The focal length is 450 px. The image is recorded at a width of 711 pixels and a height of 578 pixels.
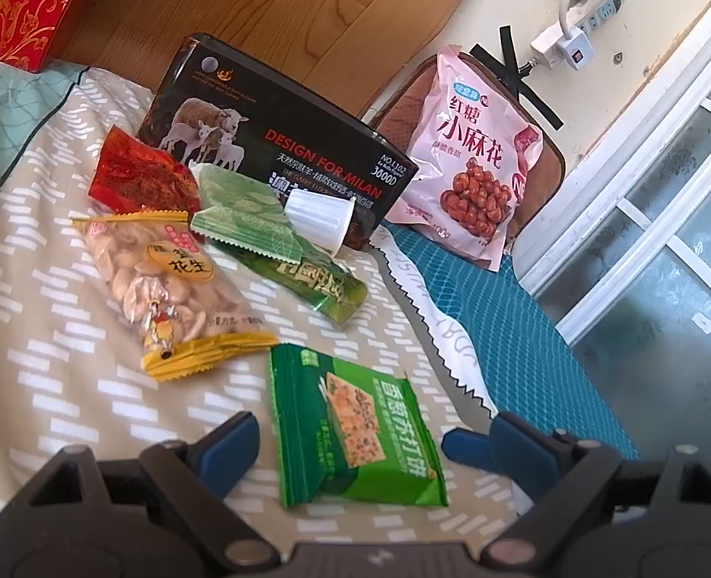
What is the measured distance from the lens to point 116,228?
174 mm

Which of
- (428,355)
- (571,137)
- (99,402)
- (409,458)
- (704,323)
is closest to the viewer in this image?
(99,402)

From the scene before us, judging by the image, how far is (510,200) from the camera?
540 mm

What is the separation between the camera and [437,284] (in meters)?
0.41

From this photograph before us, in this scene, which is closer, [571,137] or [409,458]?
[409,458]

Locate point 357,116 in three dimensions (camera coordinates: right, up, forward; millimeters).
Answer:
(1, 220, 538)

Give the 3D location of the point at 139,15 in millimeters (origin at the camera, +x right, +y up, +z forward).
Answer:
(-223, 281, 354)

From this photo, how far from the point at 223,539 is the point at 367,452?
0.339 feet

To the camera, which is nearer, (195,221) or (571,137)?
(195,221)

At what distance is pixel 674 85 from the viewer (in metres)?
0.60

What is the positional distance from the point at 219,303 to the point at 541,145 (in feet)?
1.96

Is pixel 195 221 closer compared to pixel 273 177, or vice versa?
pixel 195 221

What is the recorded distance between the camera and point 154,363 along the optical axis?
0.455 feet

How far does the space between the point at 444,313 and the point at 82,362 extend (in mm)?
290

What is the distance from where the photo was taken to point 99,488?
71 mm

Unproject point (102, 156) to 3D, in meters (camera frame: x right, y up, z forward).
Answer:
(-0.145, 0.078, 0.218)

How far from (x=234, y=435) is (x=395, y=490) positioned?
3.16 inches

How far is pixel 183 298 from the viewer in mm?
159

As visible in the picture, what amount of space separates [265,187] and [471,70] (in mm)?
359

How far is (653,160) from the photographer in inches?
25.45

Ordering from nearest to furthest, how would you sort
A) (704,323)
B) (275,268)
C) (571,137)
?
(275,268)
(704,323)
(571,137)

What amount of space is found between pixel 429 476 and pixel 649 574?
134mm

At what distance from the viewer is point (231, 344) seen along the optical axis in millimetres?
168
